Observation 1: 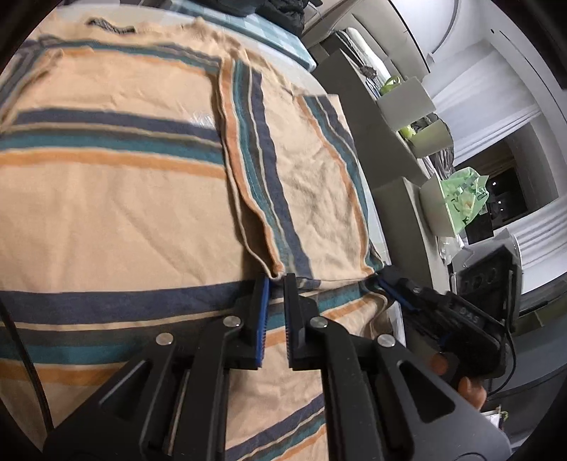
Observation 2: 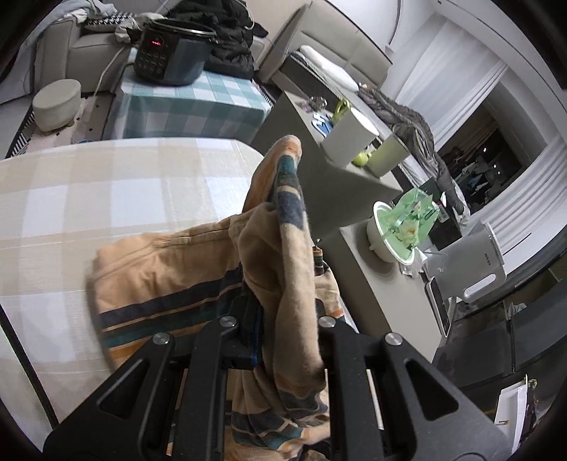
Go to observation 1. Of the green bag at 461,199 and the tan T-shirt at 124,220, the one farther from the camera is the green bag.
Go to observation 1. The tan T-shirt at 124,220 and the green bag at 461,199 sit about 0.406 meters from each other.
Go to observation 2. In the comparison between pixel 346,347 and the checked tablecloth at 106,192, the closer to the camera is pixel 346,347.
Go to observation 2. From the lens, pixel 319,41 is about 1.947 meters away.
